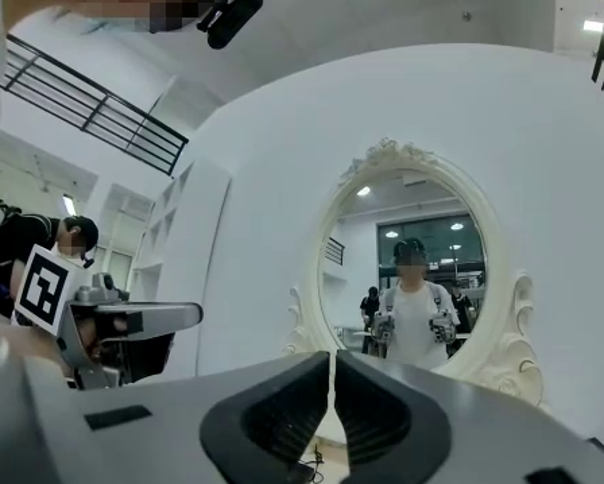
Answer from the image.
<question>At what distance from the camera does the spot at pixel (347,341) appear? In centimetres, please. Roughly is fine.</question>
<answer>51 centimetres</answer>
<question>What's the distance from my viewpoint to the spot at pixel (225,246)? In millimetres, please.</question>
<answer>1074 millimetres</answer>
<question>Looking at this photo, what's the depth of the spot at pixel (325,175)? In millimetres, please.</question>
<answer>728 millimetres</answer>
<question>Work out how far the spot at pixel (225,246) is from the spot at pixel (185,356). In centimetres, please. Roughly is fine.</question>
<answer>62 centimetres</answer>
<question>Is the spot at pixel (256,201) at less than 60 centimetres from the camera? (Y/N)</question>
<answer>N</answer>
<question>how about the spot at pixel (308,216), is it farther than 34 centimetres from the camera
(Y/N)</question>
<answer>Y</answer>
